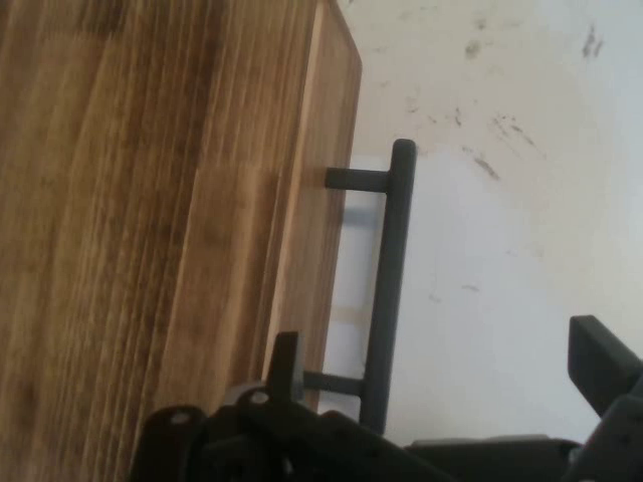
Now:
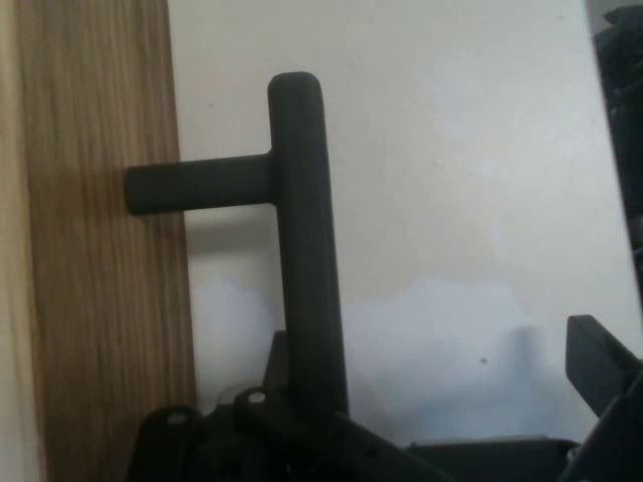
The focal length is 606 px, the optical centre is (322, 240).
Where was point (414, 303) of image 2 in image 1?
out of view
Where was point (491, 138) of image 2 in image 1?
out of view
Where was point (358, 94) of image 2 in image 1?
out of view
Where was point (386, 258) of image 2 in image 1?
out of view
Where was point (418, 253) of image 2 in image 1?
out of view
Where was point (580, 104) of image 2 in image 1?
out of view
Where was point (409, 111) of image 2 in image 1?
out of view
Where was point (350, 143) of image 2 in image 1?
out of view
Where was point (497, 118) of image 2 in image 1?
out of view
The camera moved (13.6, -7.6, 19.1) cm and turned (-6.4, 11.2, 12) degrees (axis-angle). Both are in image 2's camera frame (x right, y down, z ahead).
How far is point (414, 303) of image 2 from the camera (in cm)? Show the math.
Match in image 1: out of view, so can't triangulate
Estimated depth: about 22.6 cm
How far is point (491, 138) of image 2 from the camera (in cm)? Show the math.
Match in image 1: out of view, so can't triangulate
Estimated depth: about 22.7 cm
